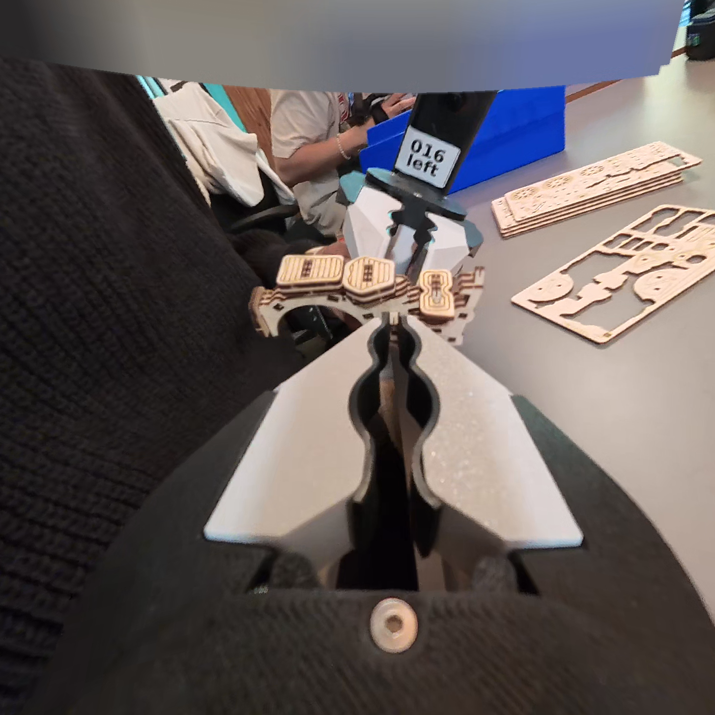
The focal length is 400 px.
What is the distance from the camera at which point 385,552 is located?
19.8cm

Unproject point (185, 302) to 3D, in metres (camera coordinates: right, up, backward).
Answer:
(-0.087, 0.029, -0.216)

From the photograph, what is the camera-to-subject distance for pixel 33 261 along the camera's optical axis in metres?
0.14

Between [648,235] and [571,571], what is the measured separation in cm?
33.6

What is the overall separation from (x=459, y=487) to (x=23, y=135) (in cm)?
18.6

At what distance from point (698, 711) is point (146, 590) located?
2.77 inches

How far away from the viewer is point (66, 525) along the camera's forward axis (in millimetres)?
134

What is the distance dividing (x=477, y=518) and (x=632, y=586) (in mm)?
24

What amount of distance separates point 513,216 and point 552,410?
0.883ft

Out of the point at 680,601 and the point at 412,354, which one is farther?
the point at 412,354

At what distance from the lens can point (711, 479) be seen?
0.503 ft

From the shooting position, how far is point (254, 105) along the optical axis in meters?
1.72

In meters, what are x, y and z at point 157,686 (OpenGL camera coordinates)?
(-0.022, -0.037, -0.048)

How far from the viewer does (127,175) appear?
0.21 m

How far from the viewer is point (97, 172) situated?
181mm

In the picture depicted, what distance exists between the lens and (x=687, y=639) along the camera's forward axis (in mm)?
48

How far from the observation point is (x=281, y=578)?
0.197 feet

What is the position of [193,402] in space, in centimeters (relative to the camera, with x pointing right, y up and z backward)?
(-7.5, -2.1, -19.6)

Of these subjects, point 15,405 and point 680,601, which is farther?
point 15,405

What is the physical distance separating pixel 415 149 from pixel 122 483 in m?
0.25
